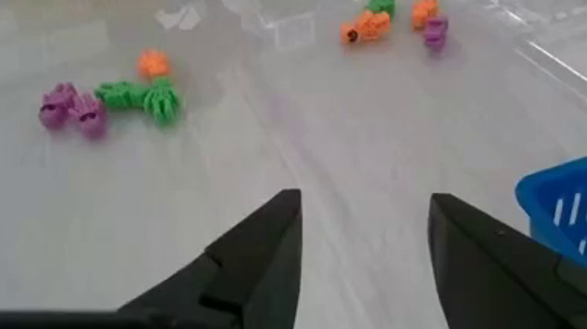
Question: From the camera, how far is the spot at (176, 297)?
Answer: 2.5 inches.

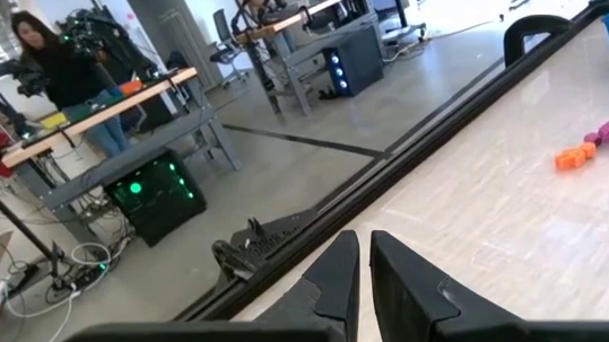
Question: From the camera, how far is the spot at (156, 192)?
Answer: 90.5 inches.

